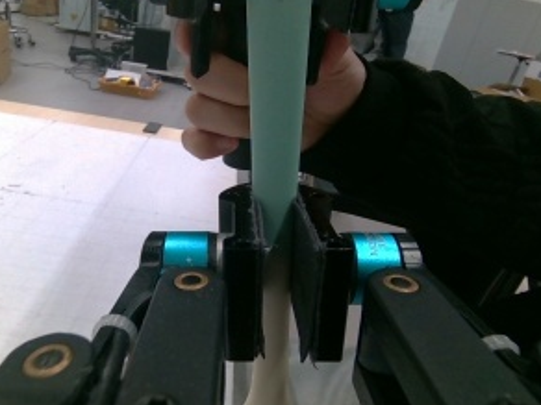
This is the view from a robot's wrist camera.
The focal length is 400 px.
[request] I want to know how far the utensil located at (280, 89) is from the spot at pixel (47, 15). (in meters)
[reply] 4.878 meters
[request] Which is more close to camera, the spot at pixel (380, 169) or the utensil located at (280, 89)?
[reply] the utensil located at (280, 89)
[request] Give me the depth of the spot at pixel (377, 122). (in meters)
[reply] 0.270 meters
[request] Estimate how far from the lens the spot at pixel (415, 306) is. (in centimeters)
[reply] 6.9 centimeters
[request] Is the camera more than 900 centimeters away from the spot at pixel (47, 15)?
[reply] no
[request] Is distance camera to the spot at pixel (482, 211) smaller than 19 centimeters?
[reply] no
